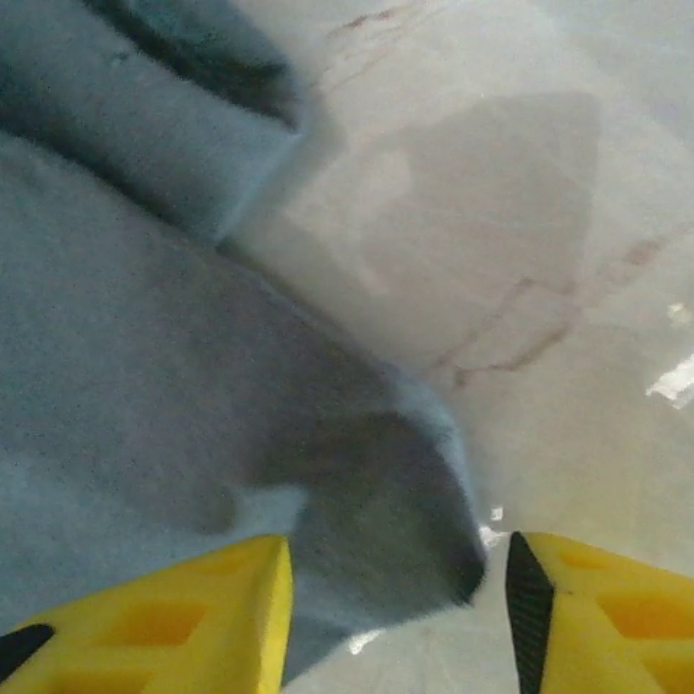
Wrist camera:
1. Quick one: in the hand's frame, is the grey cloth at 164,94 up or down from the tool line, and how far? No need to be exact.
7cm up.
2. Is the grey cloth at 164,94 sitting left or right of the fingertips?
Left.
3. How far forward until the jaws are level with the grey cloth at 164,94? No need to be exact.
3cm.
